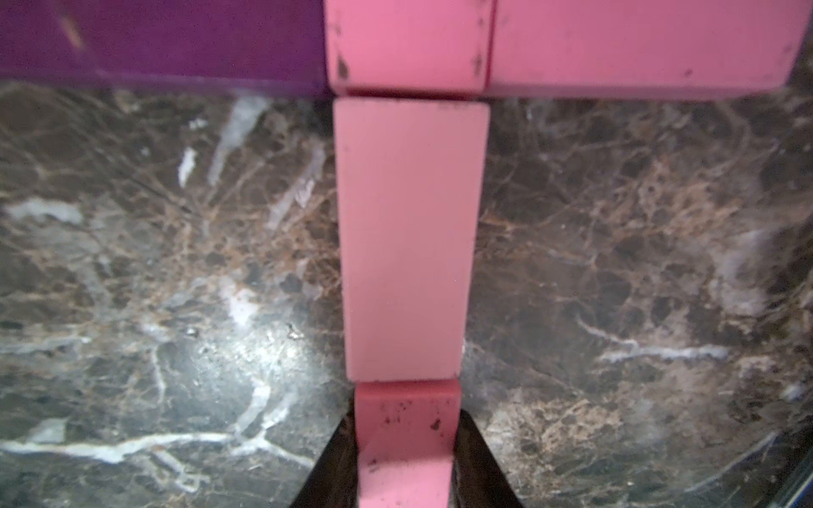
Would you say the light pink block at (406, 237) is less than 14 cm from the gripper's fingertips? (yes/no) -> Yes
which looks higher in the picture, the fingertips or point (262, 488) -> The fingertips
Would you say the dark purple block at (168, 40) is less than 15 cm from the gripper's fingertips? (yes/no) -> Yes
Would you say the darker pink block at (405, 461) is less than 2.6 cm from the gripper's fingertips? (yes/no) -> Yes
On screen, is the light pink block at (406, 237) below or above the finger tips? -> Above
